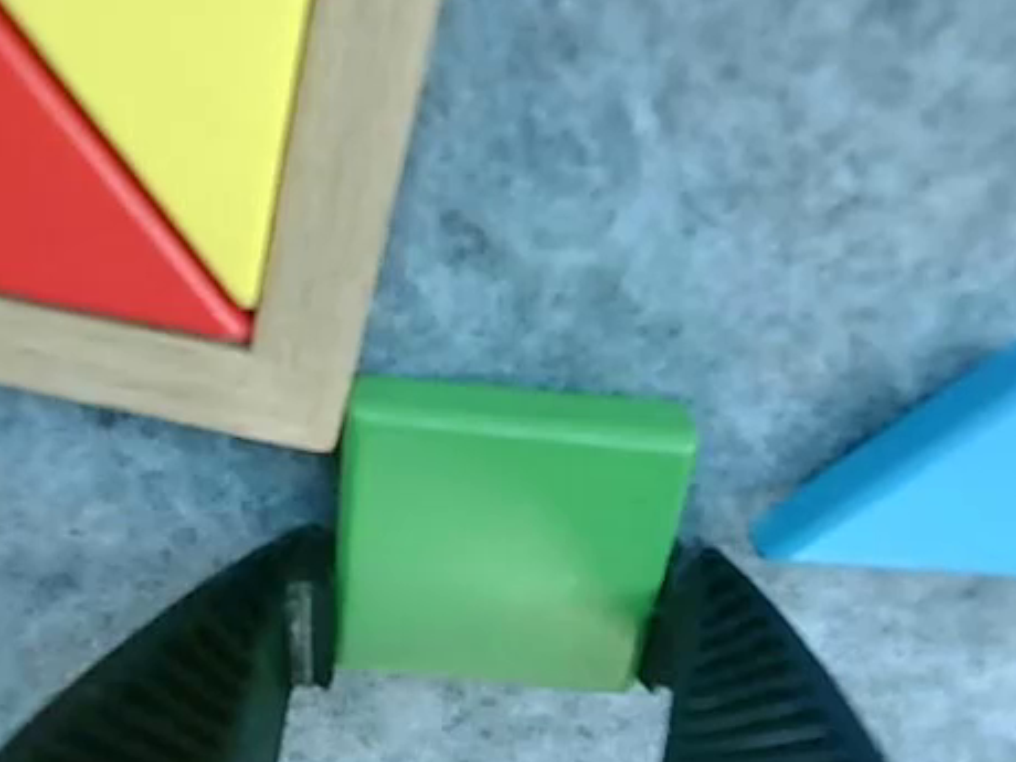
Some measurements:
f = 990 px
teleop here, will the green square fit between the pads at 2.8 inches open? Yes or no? Yes.
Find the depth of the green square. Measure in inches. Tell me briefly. Around 4 inches.
